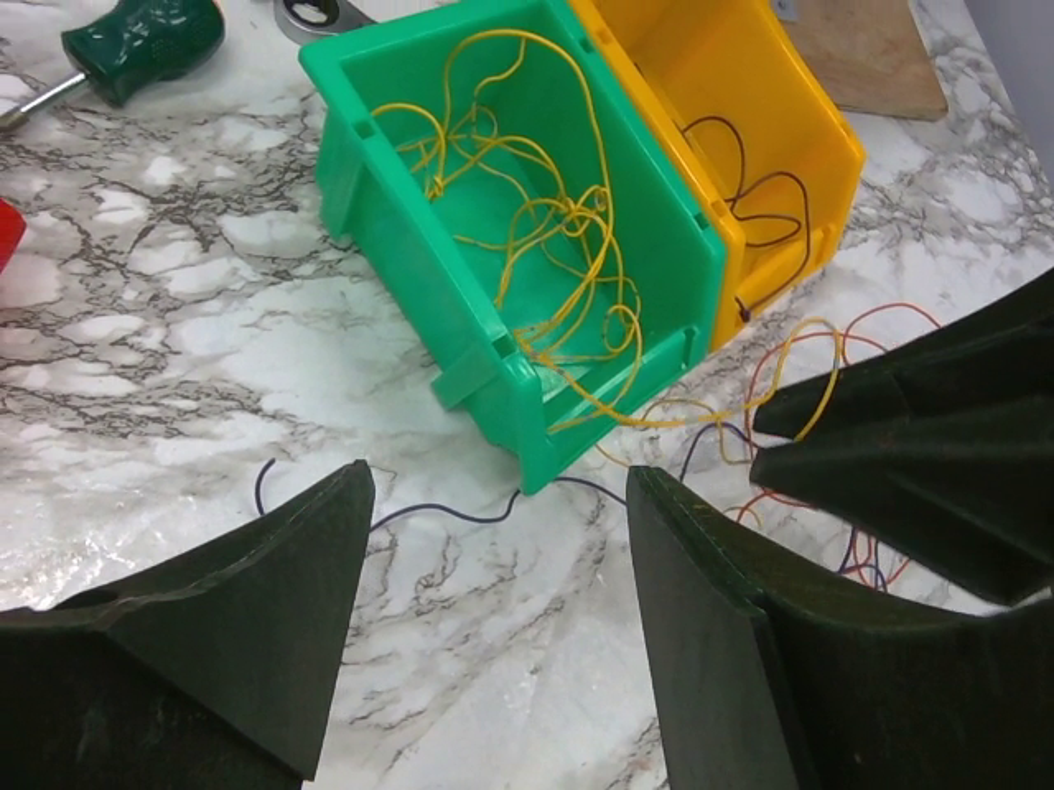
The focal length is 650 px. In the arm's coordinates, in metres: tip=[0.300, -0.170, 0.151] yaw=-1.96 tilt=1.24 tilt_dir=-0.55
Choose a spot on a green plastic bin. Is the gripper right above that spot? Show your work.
Green plastic bin: pixel (440, 278)
Where the gripper would land: (377, 546)
Gap right in the image ~ -0.001 m
Gap up in the image ~ 0.084 m
Image right, in the arm's axes = (cos(yaw), sin(yaw)) = (cos(-1.96), sin(-1.96)) = (-0.379, -0.925)
Image up, in the arm's axes = (-sin(yaw), cos(yaw)) = (0.925, -0.379)
Move = gap right * image right + gap up * image up = -0.001 * (-0.379, -0.925) + 0.084 * (0.925, -0.379) = (0.078, -0.031) m
New position = tip + move = (0.300, -0.170) + (0.078, -0.031) = (0.378, -0.201) m
Distance to move = sqrt(0.078**2 + (-0.031)**2) = 0.084 m
Lined up (within 0.02 m)? 0.084 >= 0.02, so no
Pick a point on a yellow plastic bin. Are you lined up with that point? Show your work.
Yellow plastic bin: pixel (708, 69)
Where the gripper would land: (377, 546)
Gap right in the image ~ 0.151 m
Gap up in the image ~ 0.261 m
Image right, in the arm's axes = (cos(yaw), sin(yaw)) = (cos(-1.96), sin(-1.96)) = (-0.379, -0.925)
Image up, in the arm's axes = (-sin(yaw), cos(yaw)) = (0.925, -0.379)
Move = gap right * image right + gap up * image up = 0.151 * (-0.379, -0.925) + 0.261 * (0.925, -0.379) = (0.184, -0.239) m
New position = tip + move = (0.300, -0.170) + (0.184, -0.239) = (0.484, -0.409) m
Distance to move = sqrt(0.184**2 + (-0.239)**2) = 0.302 m
Lined up (within 0.02 m)? 0.302 >= 0.02, so no
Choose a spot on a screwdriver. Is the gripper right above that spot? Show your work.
Screwdriver: pixel (149, 41)
Where the gripper would land: (377, 546)
Gap right in the image ~ -0.112 m
Gap up in the image ~ 0.186 m
Image right, in the arm's axes = (cos(yaw), sin(yaw)) = (cos(-1.96), sin(-1.96)) = (-0.379, -0.925)
Image up, in the arm's axes = (-sin(yaw), cos(yaw)) = (0.925, -0.379)
Move = gap right * image right + gap up * image up = -0.112 * (-0.379, -0.925) + 0.186 * (0.925, -0.379) = (0.214, 0.033) m
New position = tip + move = (0.300, -0.170) + (0.214, 0.033) = (0.514, -0.137) m
Distance to move = sqrt(0.214**2 + 0.033**2) = 0.217 m
Lined up (within 0.02 m)? 0.217 >= 0.02, so no
